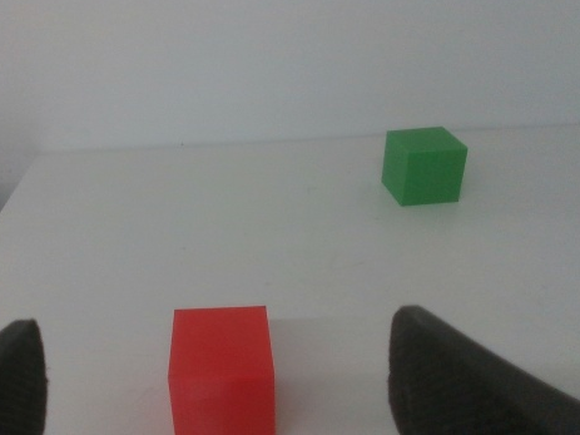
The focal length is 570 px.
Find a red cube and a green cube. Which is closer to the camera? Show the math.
Red cube: at (222, 361), depth ≈ 26.6 cm
Green cube: at (425, 152), depth ≈ 47.5 cm
Compare the depths: 26.6 < 47.5
Closer to the camera: red cube
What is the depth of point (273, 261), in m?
0.44
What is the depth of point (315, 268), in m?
0.42
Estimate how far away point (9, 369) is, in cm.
9.8
